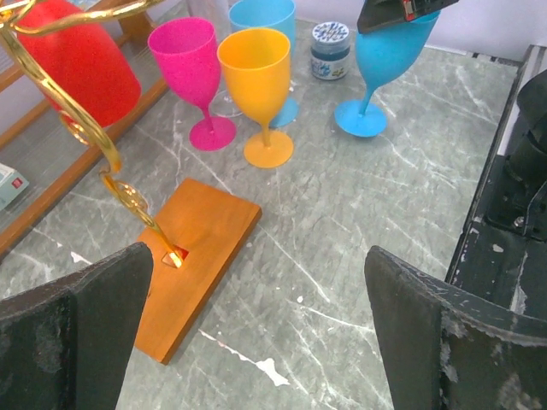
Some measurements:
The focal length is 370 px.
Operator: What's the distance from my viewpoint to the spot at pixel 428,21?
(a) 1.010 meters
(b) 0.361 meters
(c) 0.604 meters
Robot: b
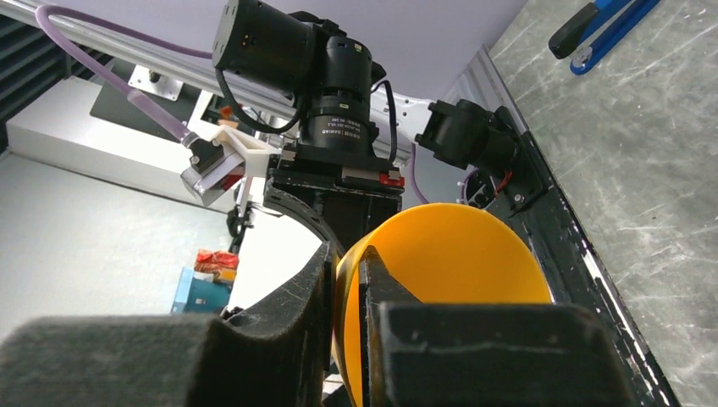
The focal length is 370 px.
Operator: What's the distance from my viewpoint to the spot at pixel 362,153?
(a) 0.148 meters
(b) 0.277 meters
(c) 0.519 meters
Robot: b
